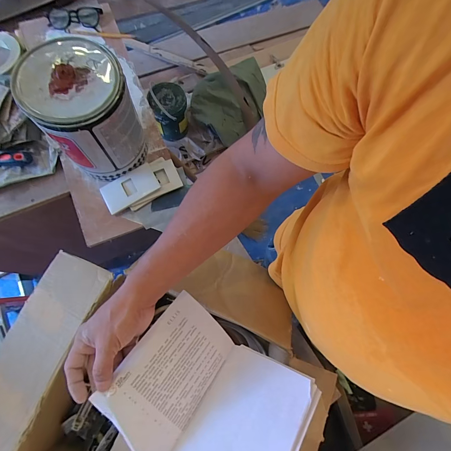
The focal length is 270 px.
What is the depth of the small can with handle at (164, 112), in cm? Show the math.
Edges: (160, 82), (182, 138)
Physical span ≈ 27.8 cm
Apparent span = √((182 − 160)² + (138 − 82)²) = 60 px
Depth = focal length × physical span ÷ apparent span = 270 × 27.8 ÷ 60 = 125.1 cm
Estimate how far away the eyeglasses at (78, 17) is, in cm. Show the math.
Edges: (46, 16), (102, 14)
Physical span ≈ 14.0 cm
Apparent span = √((102 − 46)² + (16 − 14)²) = 56 px
Depth = focal length × physical span ÷ apparent span = 270 × 14.0 ÷ 56 = 67.5 cm
